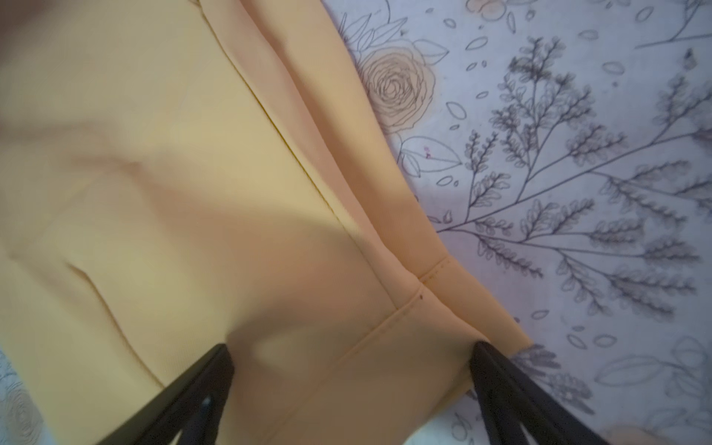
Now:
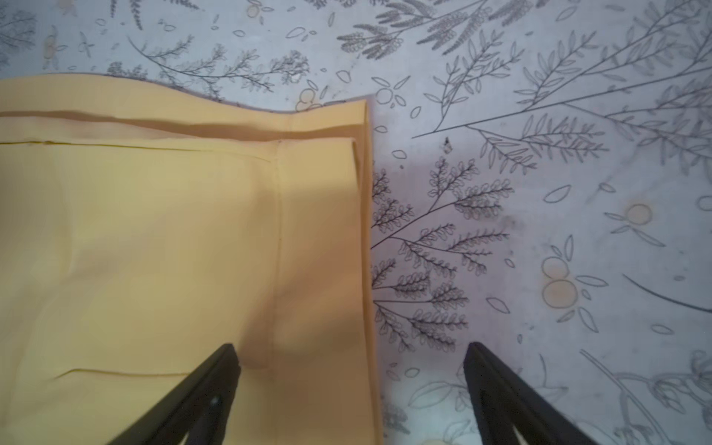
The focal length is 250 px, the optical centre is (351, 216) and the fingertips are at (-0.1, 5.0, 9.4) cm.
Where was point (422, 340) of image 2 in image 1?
[625, 303]
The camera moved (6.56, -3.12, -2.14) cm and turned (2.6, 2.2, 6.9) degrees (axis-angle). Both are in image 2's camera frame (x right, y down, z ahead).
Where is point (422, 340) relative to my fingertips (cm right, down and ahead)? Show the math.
In image 1: (625, 303)
Lens distortion: small
Corrected for the turn = (625, 303) rotated by (-2.6, -2.2, -6.9) degrees = (617, 280)
Shift in x = 617 - 422 = 195 px
Pixels from centre = 617 - 351 = 266 px
Depth = (focal length · move right - pixels from centre · move ahead) / shift = (250 · 6.56 - 266 · (-2.14)) / 195 = (1640 - (-569.24)) / 195 = 2209.24 / 195 = 11.3 cm
Right of the camera ≈ 3.2 cm
Down from the camera ≈ 5.2 cm
Offset = (right, down, depth) - fingertips = (3.2, 5.2, 11.3) - (-0.1, 5.0, 9.4) = (3.3, 0.2, 1.9) cm
Between the fingers? no
